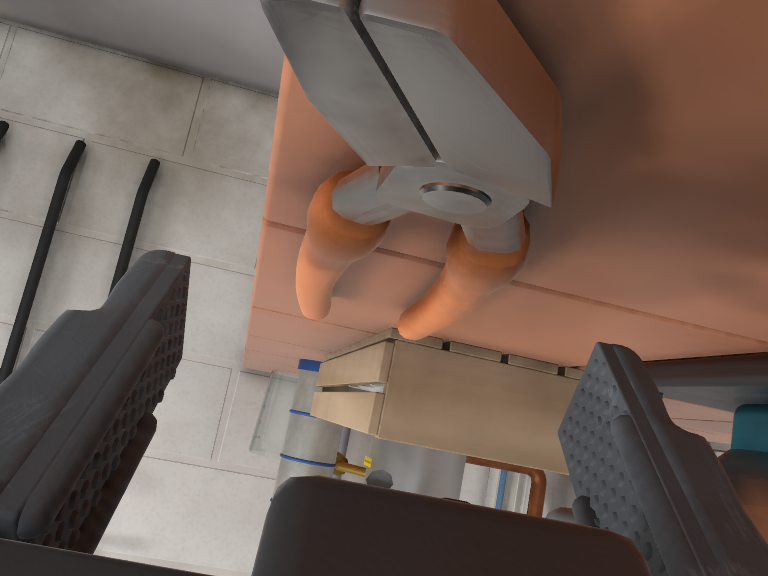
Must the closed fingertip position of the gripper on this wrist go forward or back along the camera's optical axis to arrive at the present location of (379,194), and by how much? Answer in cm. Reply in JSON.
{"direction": "back", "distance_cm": 4.4}

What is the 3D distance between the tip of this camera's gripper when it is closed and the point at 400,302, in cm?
13.2

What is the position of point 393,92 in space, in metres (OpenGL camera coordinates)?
(0.001, 0.022, -0.077)

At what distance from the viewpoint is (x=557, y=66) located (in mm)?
90

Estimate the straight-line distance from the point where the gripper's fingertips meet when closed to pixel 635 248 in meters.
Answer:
0.063

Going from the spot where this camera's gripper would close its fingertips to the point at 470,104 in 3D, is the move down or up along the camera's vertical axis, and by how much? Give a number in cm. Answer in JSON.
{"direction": "up", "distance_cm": 3.5}

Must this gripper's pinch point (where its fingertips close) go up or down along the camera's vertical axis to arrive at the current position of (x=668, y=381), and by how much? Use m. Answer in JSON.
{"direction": "down", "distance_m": 0.026}

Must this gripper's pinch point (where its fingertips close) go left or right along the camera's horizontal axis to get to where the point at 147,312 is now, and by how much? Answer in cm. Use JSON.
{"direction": "left", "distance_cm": 4.4}

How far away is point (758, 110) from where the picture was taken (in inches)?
3.59

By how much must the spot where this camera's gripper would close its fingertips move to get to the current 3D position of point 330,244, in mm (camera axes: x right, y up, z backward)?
(-12, 24, 14)

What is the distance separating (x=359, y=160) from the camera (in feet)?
0.450

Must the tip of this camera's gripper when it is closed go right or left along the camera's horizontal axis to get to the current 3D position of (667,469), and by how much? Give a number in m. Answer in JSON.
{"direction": "right", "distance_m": 0.049}

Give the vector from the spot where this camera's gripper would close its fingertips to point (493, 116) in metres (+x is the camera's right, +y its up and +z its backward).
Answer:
(0.012, 0.034, 0.080)

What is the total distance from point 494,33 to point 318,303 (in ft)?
0.587

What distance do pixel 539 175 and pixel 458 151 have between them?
0.039 feet

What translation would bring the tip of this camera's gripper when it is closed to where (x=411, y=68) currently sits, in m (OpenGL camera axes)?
(0.003, 0.037, 0.087)

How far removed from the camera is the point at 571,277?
0.638 feet

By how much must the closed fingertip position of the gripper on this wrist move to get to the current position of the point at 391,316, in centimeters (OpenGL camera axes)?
(0.3, 0.0, -17.5)

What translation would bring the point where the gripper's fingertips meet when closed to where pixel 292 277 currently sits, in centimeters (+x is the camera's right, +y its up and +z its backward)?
(-3.8, 1.9, -12.3)

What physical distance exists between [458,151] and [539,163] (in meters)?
0.011
